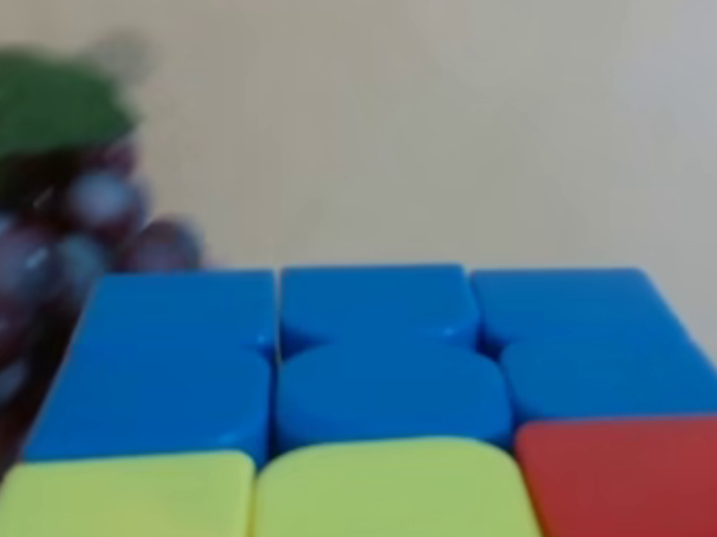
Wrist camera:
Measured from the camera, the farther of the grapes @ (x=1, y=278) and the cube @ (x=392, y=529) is the grapes.
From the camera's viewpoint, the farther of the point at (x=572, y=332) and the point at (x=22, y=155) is the point at (x=22, y=155).
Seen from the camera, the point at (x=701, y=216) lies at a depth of 41.1 cm.
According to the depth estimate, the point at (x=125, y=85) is 37.9 cm from the camera.
